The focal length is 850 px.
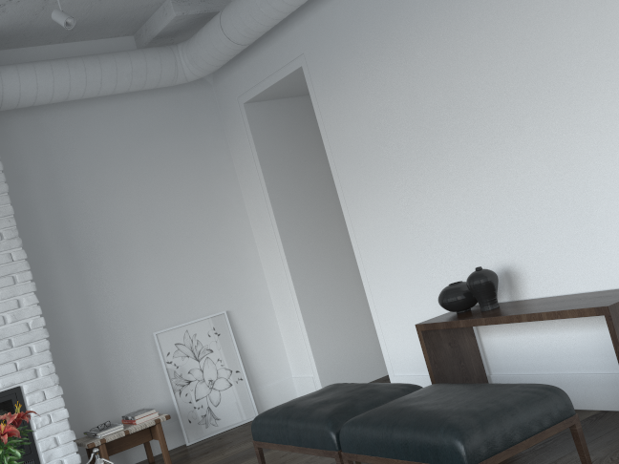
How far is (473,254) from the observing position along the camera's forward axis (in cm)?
493

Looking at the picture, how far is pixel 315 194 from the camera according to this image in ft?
22.9

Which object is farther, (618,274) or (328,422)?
(618,274)

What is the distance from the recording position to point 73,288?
20.5 feet

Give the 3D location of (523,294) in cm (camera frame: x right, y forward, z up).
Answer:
(117, 467, -34)

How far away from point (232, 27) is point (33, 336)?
2.45m

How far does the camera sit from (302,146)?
275 inches

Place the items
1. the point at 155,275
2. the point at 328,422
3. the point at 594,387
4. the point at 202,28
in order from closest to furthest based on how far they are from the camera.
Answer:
the point at 328,422
the point at 594,387
the point at 202,28
the point at 155,275

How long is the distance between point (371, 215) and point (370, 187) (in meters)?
0.19

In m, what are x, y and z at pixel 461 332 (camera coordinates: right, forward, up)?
(0.88, 4.95, -0.58)

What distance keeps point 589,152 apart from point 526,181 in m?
0.44

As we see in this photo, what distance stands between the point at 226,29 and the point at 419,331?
2513 millimetres

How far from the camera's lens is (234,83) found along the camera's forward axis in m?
6.78

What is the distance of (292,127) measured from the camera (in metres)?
6.96

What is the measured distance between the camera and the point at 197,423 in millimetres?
6470

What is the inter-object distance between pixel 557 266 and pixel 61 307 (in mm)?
3576

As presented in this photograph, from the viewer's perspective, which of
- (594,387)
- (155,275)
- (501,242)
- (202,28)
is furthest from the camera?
(155,275)

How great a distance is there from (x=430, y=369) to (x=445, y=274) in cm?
65

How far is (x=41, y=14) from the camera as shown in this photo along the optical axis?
574cm

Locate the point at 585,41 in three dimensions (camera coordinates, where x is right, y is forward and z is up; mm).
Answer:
(1288, 3973, 891)

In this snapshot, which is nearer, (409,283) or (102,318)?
(409,283)

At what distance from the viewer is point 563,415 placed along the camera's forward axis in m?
3.25

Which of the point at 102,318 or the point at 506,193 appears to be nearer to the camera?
the point at 506,193
